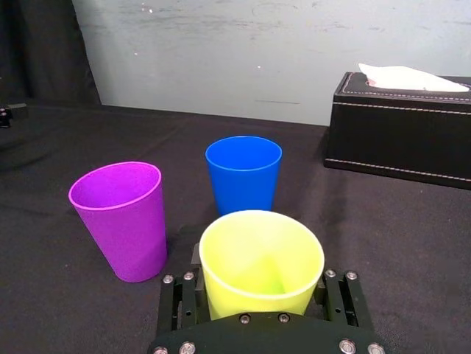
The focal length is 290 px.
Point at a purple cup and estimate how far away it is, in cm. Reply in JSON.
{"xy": [112, 221], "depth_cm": 18.5}
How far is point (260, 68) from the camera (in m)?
0.746
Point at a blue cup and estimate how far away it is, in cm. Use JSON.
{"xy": [243, 162], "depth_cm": 27.8}
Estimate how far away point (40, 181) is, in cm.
37.7
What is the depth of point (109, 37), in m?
0.886
